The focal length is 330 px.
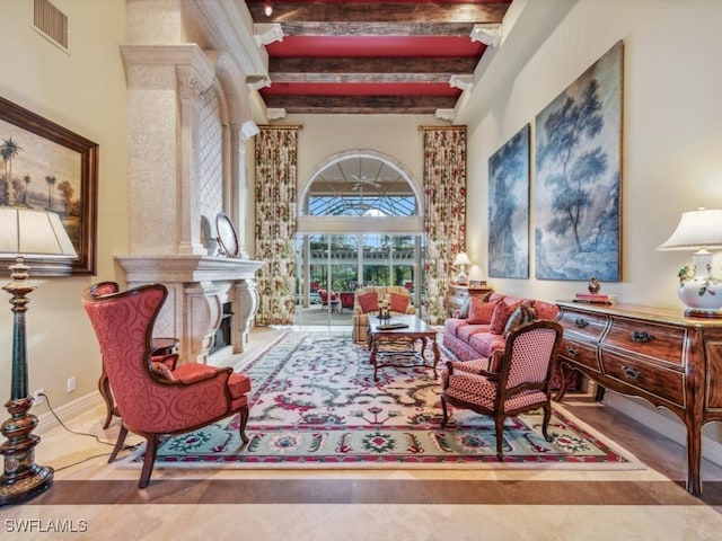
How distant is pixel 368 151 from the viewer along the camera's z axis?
790cm

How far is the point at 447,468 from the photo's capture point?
2.27 meters

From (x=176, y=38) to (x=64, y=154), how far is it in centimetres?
188

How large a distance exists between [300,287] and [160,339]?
4911mm

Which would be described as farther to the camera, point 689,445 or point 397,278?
point 397,278

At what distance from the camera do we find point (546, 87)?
4.43 metres

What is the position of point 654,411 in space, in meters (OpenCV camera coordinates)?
(2.47, 1.19, 2.79)

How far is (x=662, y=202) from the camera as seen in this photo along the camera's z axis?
2.73 meters

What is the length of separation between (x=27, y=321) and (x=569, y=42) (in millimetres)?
6119

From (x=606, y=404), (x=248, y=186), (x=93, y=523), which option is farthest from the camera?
(x=248, y=186)

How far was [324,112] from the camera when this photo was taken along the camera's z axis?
24.9ft

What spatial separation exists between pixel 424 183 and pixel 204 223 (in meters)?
5.07

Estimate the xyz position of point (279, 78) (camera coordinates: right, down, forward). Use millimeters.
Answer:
(-1544, -3632, 6270)

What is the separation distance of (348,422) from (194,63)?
13.9ft

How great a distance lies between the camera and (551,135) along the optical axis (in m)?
4.26

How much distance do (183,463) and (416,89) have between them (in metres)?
7.56

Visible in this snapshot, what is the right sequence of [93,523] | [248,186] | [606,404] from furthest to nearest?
[248,186] > [606,404] > [93,523]

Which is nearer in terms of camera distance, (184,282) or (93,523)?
(93,523)

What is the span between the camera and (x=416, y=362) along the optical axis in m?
4.70

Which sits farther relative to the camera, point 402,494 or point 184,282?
point 184,282

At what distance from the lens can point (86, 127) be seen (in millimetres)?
3230

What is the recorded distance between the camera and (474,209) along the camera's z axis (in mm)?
7391

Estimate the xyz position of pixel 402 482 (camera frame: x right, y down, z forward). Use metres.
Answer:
(0.26, 1.36, 2.13)
